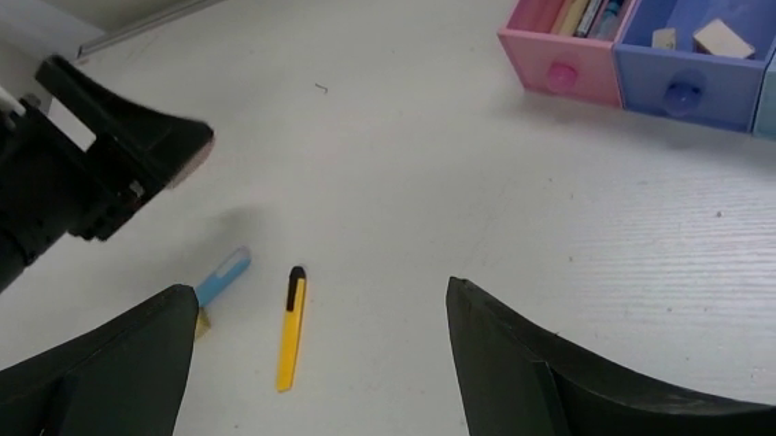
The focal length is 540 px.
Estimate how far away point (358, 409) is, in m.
0.400
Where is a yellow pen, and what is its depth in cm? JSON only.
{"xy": [292, 321], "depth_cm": 44.9}
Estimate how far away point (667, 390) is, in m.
0.075
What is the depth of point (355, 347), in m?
0.418
